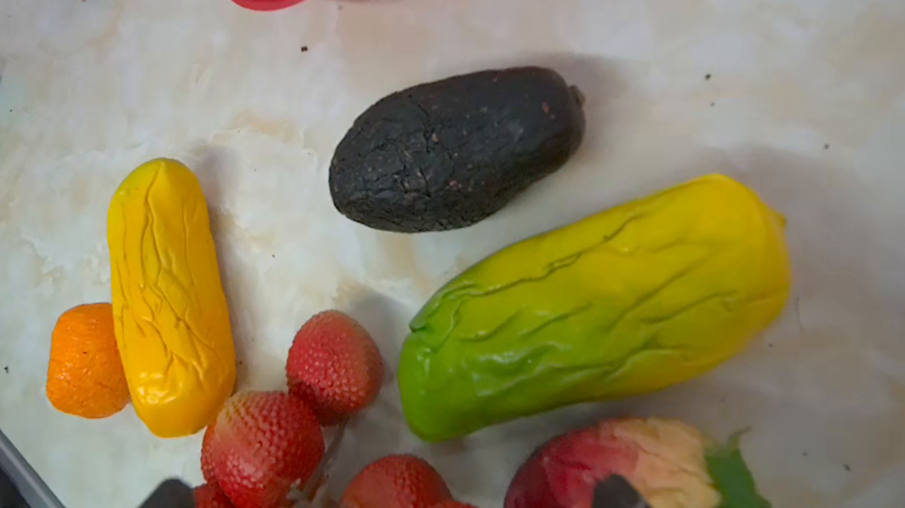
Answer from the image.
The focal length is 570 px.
To place the orange @ (87, 388) at the dark avocado, the robot would have to move it horizontally to the right in the image.
In this shot, the vertical image direction of the orange @ (87, 388) with respect to the dark avocado is down.
